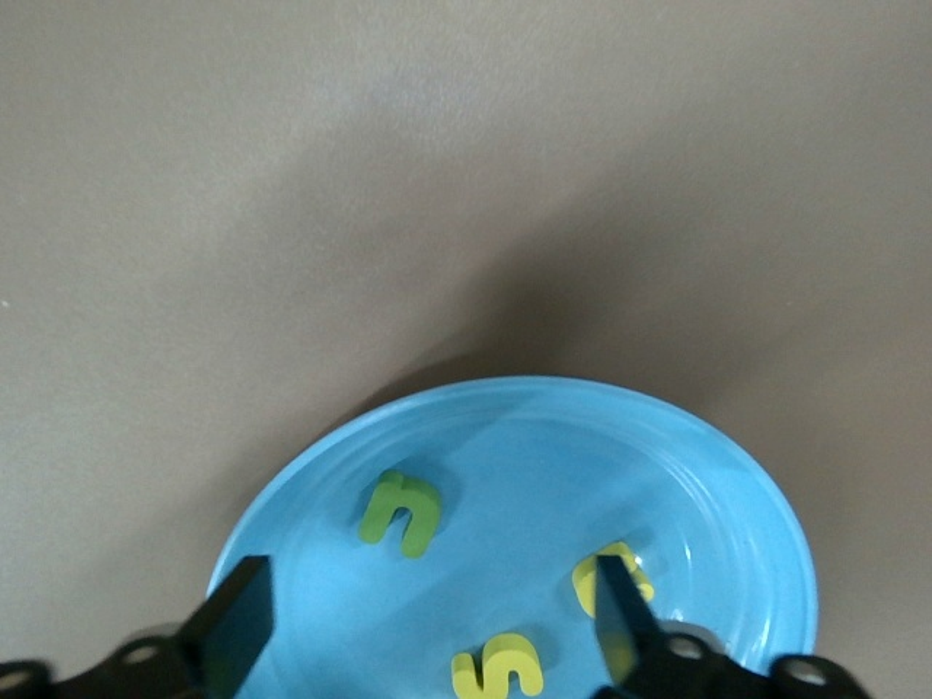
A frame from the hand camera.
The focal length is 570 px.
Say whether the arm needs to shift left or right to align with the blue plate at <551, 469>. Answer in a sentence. To line up with the blue plate at <551, 469>, the gripper must shift right.
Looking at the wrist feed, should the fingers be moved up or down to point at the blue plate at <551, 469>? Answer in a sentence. In this camera frame, the fingers aim at the blue plate at <551, 469> once they move up.
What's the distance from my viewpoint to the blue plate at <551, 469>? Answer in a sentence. The blue plate at <551, 469> sits 18.0 centimetres from the camera.
